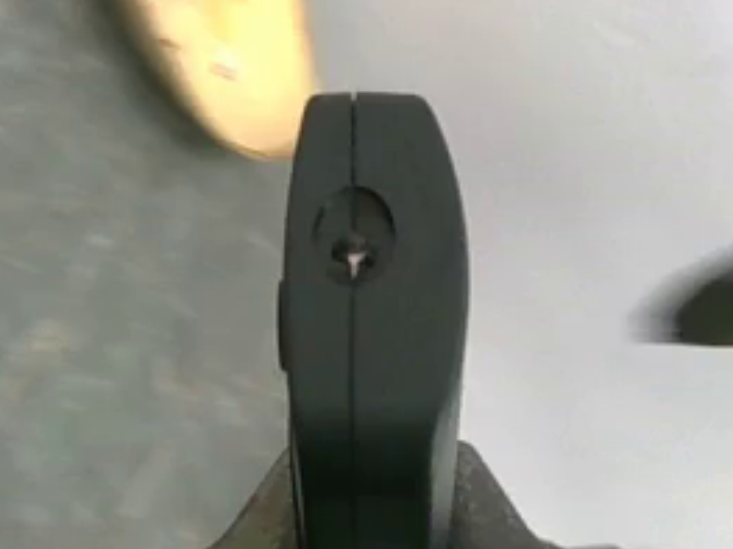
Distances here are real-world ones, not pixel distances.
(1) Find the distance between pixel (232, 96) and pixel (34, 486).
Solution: About 25.5 cm.
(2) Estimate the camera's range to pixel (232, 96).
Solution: About 55.2 cm from the camera.
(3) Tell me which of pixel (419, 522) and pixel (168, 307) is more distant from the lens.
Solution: Pixel (168, 307) is deeper.
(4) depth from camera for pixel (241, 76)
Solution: 57.0 cm from the camera.
